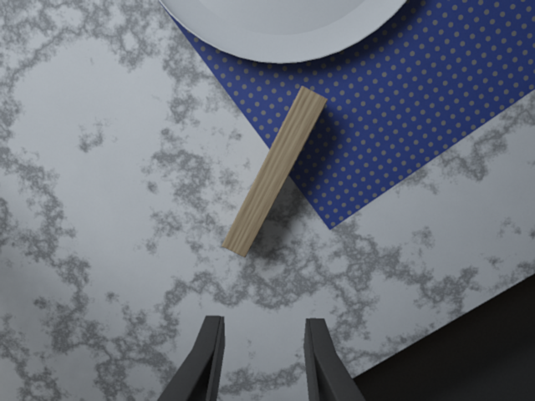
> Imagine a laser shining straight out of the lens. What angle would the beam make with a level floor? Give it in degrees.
77°
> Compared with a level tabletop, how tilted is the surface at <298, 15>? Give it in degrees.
0°
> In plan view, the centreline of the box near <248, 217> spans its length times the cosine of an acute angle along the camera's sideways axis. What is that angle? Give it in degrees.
63°
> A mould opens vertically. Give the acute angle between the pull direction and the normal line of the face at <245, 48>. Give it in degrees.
28°
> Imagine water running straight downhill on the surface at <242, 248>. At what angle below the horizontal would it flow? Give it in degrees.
0°
